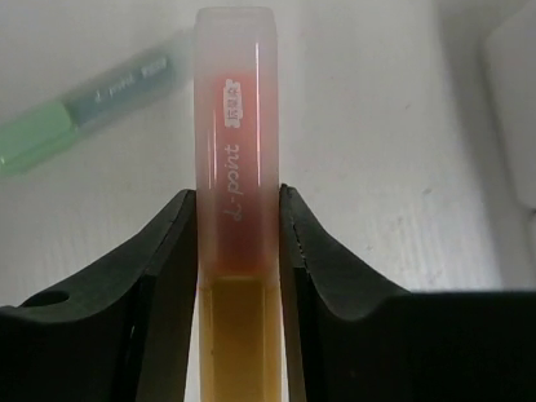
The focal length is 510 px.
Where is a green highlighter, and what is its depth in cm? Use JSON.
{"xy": [51, 127], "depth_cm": 24.7}
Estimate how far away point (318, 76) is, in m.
0.259
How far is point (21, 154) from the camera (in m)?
0.246
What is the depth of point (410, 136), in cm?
25.6
